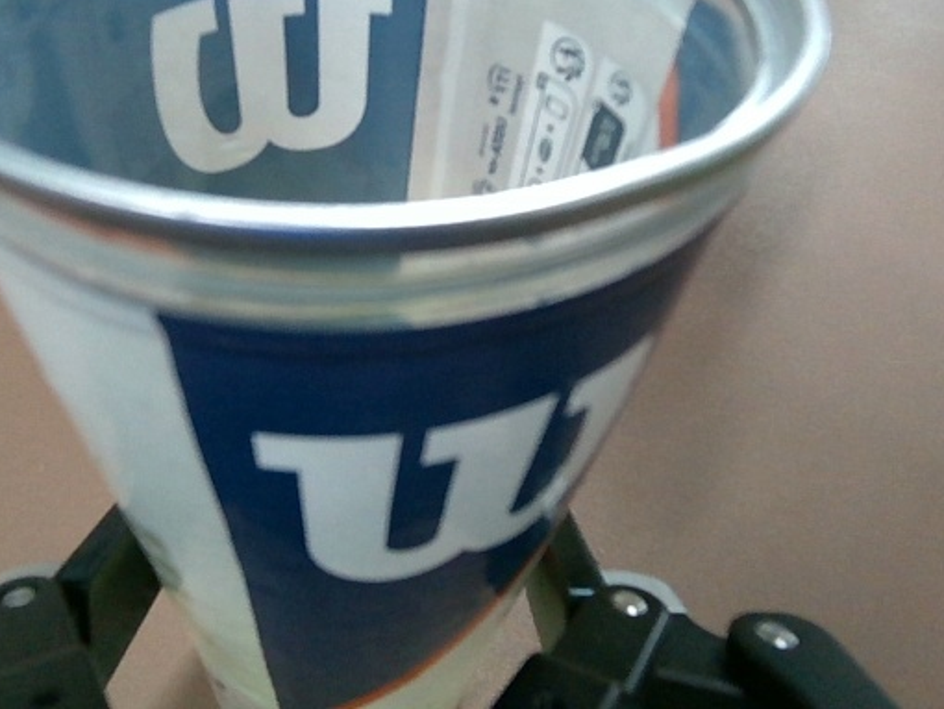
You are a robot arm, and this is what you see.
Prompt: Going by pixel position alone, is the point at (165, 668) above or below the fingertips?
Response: Below.

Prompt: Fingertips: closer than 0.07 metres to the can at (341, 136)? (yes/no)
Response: No.

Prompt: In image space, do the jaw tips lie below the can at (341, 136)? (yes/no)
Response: Yes.

